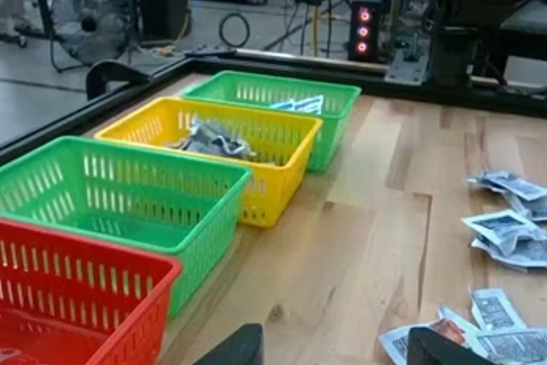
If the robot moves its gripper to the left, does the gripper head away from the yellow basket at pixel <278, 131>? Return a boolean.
false
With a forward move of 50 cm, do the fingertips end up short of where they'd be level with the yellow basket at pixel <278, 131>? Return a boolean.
false
